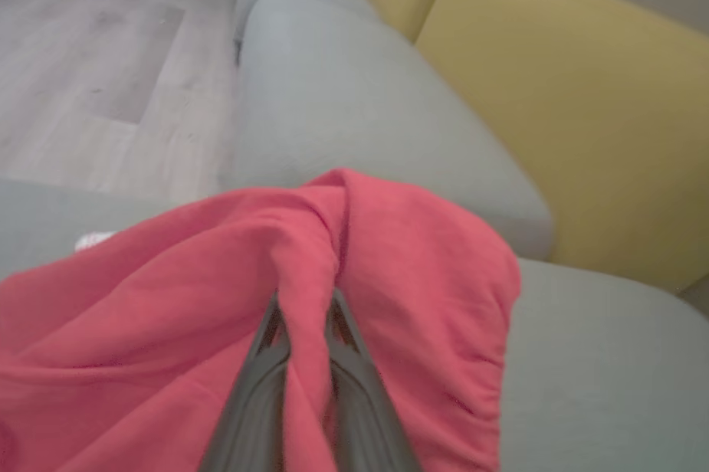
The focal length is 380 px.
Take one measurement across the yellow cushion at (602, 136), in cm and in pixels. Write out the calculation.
Actual size ≈ 45.3 cm
Opposite edges: (557, 241), (655, 14)
Size in the image = √((655 - 557)² + (241 - 14)²) = 247 px
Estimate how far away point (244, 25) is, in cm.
142.9
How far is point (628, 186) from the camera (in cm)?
62.9
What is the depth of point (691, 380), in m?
0.392
